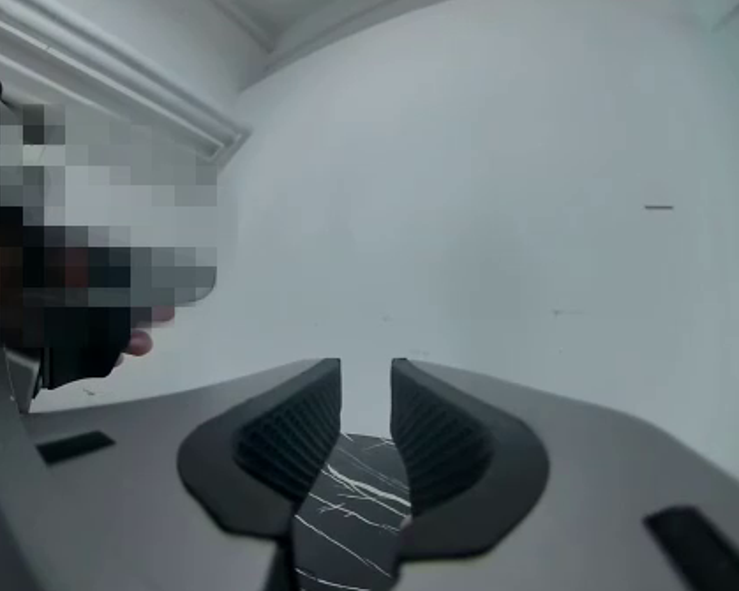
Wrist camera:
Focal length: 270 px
**Depth estimate for the spot at (579, 321), please. (Unit: cm) A rough figure will do. Return JSON.**
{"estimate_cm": 57}

**Let me know the depth of the spot at (267, 173). (Unit: cm) A rough figure will do. Return JSON.**
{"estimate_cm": 117}

**Tell me the distance from the viewpoint to the spot at (238, 11). (Unit: cm) A rough figure will do. Return JSON.**
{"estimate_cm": 118}

**Estimate the camera's range to the spot at (572, 80). (Unit: cm) A rough figure will do. Return JSON.**
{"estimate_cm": 52}

**How far away from the viewer does the spot at (330, 258) sit in cm? A rough figure will do. Return JSON.**
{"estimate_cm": 94}

**What depth does the camera see the spot at (461, 36) at in cm? A rough figure will do. Return JSON.**
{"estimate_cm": 68}

**Depth reading at the spot at (454, 330) in cm? A rough figure will do. Return JSON.**
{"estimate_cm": 73}

